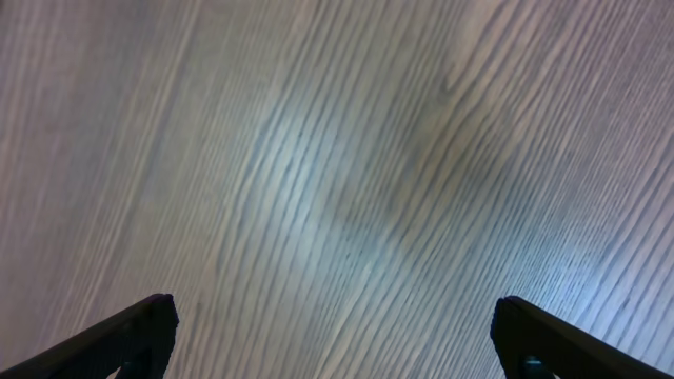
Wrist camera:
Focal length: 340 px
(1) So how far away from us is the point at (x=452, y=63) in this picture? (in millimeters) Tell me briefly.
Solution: The point at (x=452, y=63) lies at roughly 260 mm from the camera.
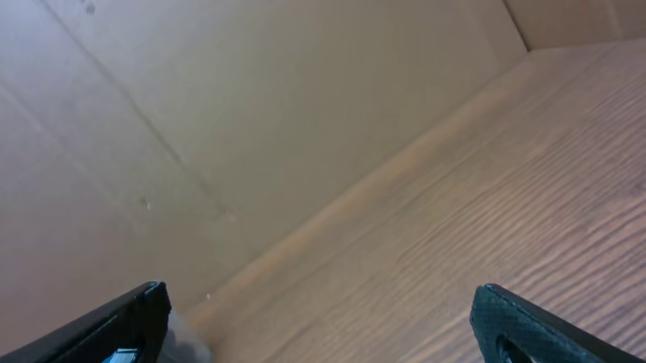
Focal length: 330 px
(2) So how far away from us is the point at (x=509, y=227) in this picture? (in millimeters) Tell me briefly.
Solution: The point at (x=509, y=227) lies at roughly 339 mm from the camera.
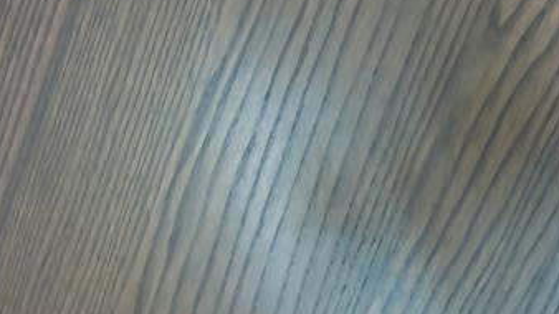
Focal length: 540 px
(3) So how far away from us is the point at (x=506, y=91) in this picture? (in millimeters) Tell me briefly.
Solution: The point at (x=506, y=91) lies at roughly 254 mm from the camera.
